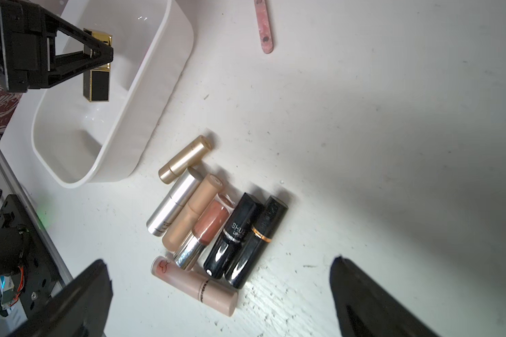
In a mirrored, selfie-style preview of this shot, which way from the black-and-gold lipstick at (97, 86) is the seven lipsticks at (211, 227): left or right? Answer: Left
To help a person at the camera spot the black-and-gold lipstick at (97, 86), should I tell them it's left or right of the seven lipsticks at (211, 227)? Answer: Left
